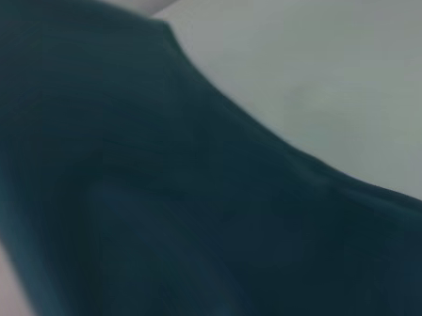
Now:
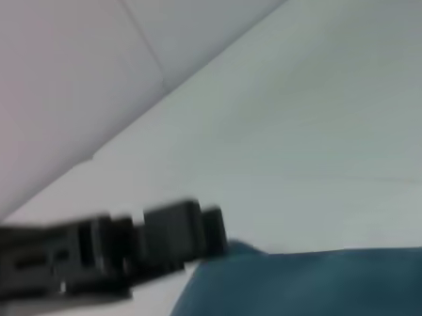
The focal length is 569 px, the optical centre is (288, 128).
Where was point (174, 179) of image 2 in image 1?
[245, 77]
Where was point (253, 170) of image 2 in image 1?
[356, 87]
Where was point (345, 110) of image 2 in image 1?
out of view
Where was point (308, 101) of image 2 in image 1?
out of view
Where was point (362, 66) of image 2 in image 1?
out of view
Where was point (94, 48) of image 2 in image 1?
out of view
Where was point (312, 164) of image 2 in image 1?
out of view
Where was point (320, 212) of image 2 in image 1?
out of view
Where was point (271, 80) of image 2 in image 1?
out of view
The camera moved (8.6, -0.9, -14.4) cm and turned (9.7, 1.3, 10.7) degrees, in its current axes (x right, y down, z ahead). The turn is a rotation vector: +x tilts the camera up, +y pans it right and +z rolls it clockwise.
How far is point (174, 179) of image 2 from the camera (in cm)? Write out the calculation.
Same point in image 1: (245, 77)
Lens distortion: small
With the camera's turn undone = (245, 77) rotated by (-9.7, -1.3, -10.7) degrees = (232, 183)
Parallax in x = 232 - 174 = 58 px
Pixels from centre = 232 - 288 = -56 px
Depth = (focal length * move right - pixels from centre * move ahead) / parallax = (569 * 8.6 - (-56) * (-14.4)) / 58 = (4893.4 - 806.4) / 58 = 4087 / 58 = 70.5 cm
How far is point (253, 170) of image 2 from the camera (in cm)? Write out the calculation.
Same point in image 1: (356, 87)
Lens distortion: small
With the camera's turn undone = (356, 87) rotated by (-9.7, -1.3, -10.7) degrees = (343, 172)
Parallax in x = 343 - 253 = 90 px
Pixels from centre = 343 - 288 = 55 px
Depth = (focal length * move right - pixels from centre * move ahead) / parallax = (569 * 8.6 - 55 * (-14.4)) / 90 = (4893.4 - (-792)) / 90 = 5685.4 / 90 = 63.2 cm
